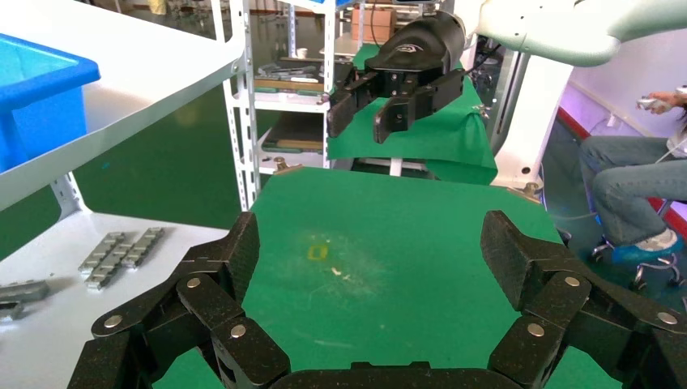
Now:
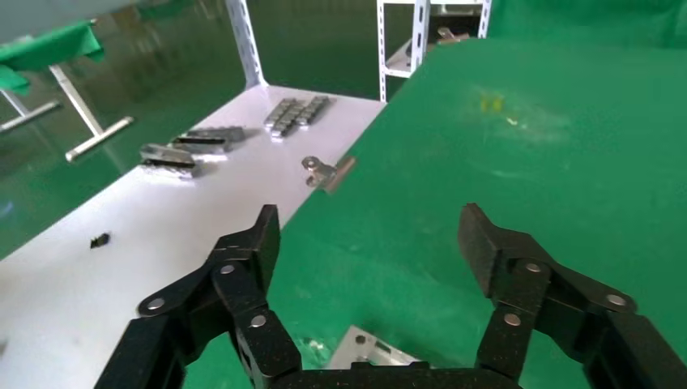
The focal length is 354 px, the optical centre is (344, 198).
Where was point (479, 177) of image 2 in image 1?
[302, 350]
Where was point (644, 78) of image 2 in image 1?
[439, 213]
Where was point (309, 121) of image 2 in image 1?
[138, 263]
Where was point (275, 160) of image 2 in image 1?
[87, 323]
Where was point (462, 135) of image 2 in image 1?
[290, 294]
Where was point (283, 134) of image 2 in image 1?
[103, 284]
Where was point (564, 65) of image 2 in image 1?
[381, 200]
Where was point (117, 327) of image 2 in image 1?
out of view
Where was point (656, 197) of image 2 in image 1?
[450, 349]
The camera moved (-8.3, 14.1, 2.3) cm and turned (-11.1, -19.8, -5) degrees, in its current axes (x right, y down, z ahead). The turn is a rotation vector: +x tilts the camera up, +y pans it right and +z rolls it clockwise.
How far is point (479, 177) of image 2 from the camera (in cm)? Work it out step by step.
In image 1: (302, 350)
Lens distortion: small
With the camera's turn undone = (302, 350) rotated by (11.1, 19.8, 5) degrees = (415, 276)
Disparity in y = 276 - 177 = 99 px
Pixels from centre = 276 - 198 = 78 px
Depth = (focal length * move down - pixels from centre * move ahead) / disparity = (354 * 14.1 - 78 * 2.3) / 99 = (4991.4 - 179.4) / 99 = 4812 / 99 = 48.6 cm
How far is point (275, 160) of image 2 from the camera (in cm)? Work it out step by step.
In image 1: (87, 323)
Lens distortion: small
With the camera's turn undone = (87, 323) rotated by (11.1, 19.8, 5) degrees = (242, 223)
Disparity in y = 223 - 160 = 63 px
Pixels from centre = 223 - 198 = 25 px
Depth = (focal length * move down - pixels from centre * move ahead) / disparity = (354 * 14.1 - 25 * 2.3) / 63 = (4991.4 - 57.5) / 63 = 4933.9 / 63 = 78.3 cm
